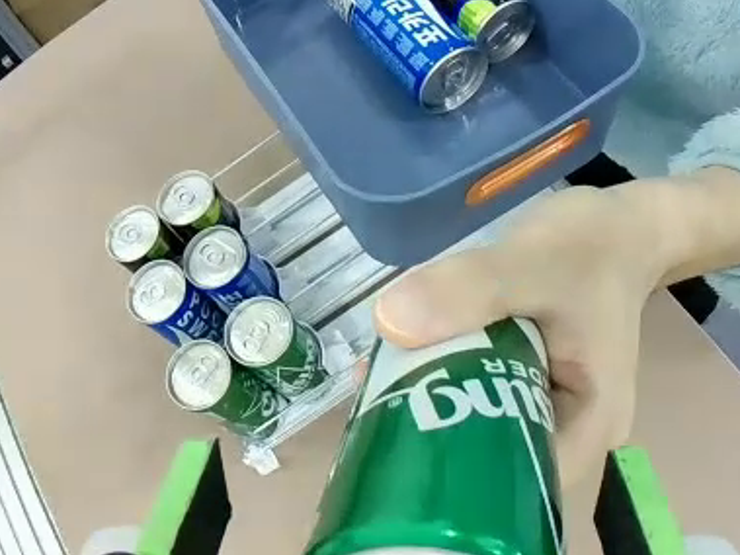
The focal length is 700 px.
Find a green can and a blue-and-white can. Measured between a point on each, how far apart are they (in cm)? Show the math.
Green can: at (204, 382), depth ≈ 48.2 cm
Blue-and-white can: at (395, 20), depth ≈ 42.4 cm
Gap across the image ≈ 27.3 cm
Depth gap = 48.2 − 42.4 = 5.8 cm
Distance = √(gap across the image² + depth gap²) = √(27.3² + 5.8²) = 27.9 cm
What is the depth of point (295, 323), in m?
0.497
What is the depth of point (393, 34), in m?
0.423
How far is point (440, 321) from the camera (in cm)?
19.3
